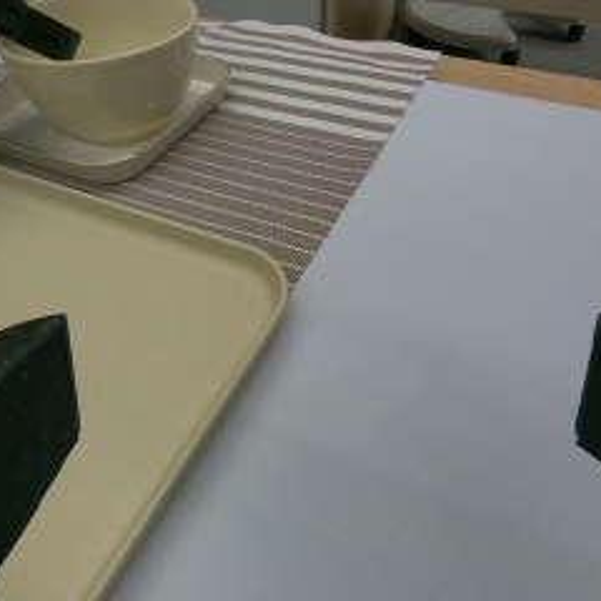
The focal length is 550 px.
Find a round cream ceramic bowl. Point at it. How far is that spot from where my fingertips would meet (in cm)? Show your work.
Where the fingertips would meet: at (319, 342), depth: about 11.2 cm
Round cream ceramic bowl: at (106, 93), depth: about 30.4 cm
Forward = object depth - fingertip depth = 30.4 - 11.2 = 19.2 cm
Right of the fingertips: about -10.4 cm
Down from the fingertips: about -12.5 cm
Total distance = sqrt(forward^2 + right^2 + down^2) = sqrt(19.2^2 + (-10.4)^2 + (-12.5)^2) = 25.2 cm
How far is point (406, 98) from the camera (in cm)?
38.4
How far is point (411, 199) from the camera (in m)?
0.306
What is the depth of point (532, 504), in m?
0.188
